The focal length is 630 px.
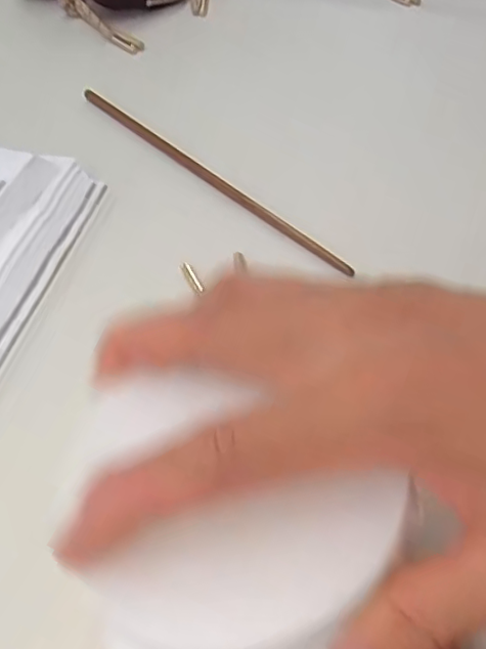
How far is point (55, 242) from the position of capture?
1.234 ft

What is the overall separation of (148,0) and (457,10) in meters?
0.257

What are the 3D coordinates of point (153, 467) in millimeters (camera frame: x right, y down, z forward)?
(-20, 33, 146)

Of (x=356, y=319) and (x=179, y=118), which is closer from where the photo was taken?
(x=356, y=319)

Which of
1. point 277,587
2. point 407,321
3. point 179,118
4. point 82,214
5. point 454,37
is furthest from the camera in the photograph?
point 179,118

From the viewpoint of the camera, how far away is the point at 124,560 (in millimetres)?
147

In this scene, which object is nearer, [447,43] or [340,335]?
[340,335]

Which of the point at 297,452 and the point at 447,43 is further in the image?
the point at 447,43

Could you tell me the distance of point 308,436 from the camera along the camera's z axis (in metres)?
0.142

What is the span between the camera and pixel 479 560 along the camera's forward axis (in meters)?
0.142

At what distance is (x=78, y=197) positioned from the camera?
390mm

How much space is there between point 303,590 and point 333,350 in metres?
0.056

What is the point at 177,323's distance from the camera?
0.184 meters

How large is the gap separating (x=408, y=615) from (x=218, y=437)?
6.1 centimetres

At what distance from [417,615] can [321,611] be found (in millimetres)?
24

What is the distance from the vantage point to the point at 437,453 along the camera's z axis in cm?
14.3

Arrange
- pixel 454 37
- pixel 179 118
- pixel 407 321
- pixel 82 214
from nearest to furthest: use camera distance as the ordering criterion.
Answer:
pixel 407 321 < pixel 82 214 < pixel 454 37 < pixel 179 118

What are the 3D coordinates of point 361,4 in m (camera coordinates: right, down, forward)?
(0.100, -0.269, 0.529)

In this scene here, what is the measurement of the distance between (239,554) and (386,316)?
68mm

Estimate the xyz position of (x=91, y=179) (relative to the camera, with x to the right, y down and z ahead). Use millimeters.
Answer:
(-93, -90, 396)

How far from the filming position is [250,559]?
140 millimetres

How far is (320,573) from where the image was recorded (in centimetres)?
14.1

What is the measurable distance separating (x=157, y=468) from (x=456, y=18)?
511 mm
